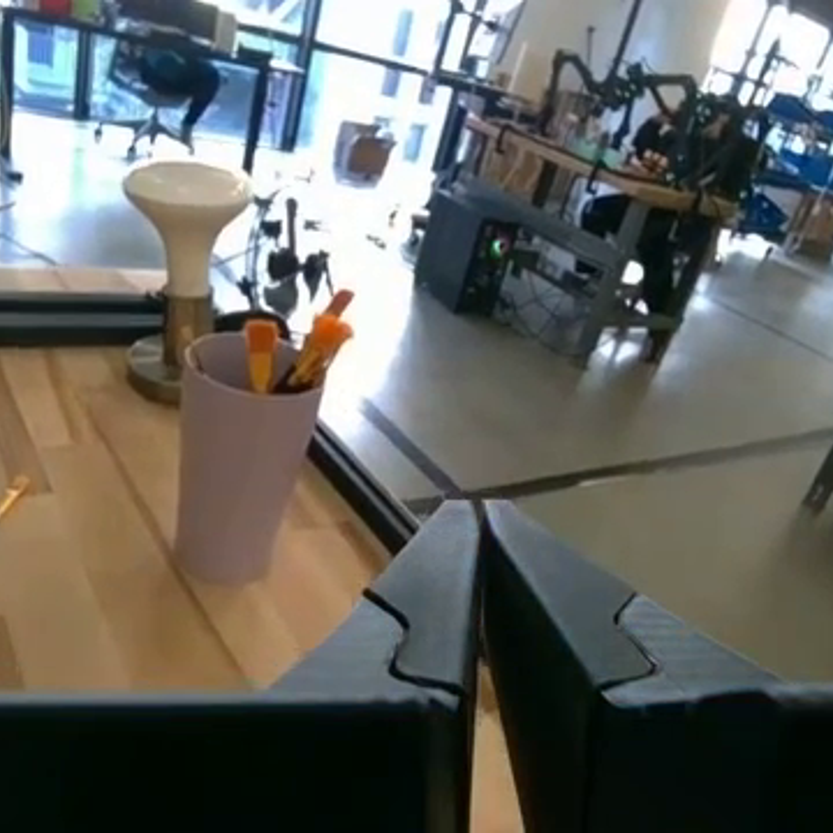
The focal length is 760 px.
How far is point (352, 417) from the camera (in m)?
2.51
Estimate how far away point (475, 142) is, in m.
4.03
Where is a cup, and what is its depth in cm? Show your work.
Pixel: (244, 429)
Opposite edges: (182, 456), (302, 462)
Span in the image = √((302 − 182)² + (462 − 456)²) = 120 px
Real span ≈ 6.5 cm
Depth = focal length × real span ÷ span in the image = 760 × 6.5 ÷ 120 = 41.2 cm
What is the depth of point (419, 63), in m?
4.67
